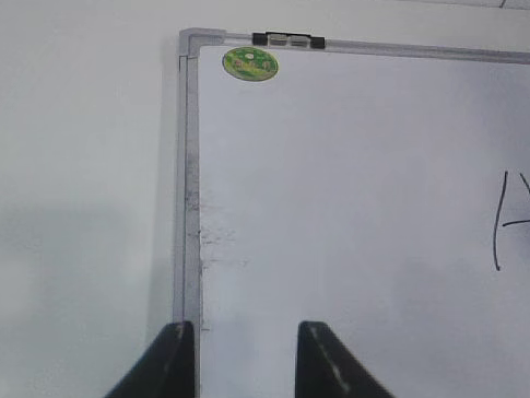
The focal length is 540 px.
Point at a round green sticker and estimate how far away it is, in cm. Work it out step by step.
Pixel: (249, 62)
Opposite edges: (223, 63), (277, 63)
Size in pixels = 277 − 223 = 54 px
True size ≈ 5.0 cm
Depth = focal length × true size ÷ size in pixels = 540 × 5.0 ÷ 54 = 50.0 cm
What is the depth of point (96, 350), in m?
0.31
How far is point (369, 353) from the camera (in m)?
0.32
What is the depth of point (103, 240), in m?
0.36
